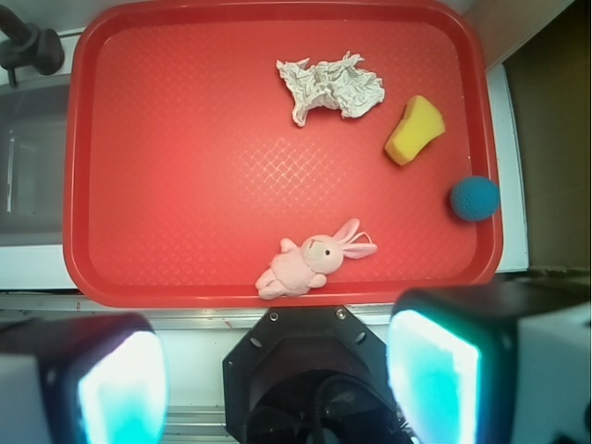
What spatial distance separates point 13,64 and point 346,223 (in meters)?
0.360

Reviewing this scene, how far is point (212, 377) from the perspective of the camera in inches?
10.91

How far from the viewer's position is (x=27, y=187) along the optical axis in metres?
0.281

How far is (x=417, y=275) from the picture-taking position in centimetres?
28.1

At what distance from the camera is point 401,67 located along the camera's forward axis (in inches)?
11.57

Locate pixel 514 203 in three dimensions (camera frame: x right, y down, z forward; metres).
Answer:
(0.239, -0.023, 0.297)

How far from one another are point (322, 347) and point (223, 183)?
16.5 centimetres

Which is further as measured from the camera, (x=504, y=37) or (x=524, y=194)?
(x=524, y=194)

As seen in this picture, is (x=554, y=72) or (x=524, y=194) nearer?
(x=554, y=72)

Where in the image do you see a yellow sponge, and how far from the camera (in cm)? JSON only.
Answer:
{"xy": [415, 129], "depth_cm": 26.4}

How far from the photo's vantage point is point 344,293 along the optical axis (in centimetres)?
26.4

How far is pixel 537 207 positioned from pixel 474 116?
0.110m

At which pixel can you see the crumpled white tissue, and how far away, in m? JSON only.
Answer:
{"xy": [328, 87], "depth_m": 0.261}

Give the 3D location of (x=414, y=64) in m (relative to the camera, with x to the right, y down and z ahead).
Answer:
(0.134, -0.162, 0.295)

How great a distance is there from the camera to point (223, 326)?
0.279 metres

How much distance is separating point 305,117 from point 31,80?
0.931 ft

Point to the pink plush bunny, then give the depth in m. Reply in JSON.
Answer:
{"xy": [309, 261], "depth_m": 0.249}

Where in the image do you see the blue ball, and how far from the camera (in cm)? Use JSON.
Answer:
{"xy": [474, 197], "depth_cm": 25.3}

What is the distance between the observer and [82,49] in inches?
10.94

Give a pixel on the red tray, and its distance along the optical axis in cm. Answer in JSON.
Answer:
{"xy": [186, 166], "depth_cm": 28.3}

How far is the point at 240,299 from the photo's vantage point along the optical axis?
0.866ft
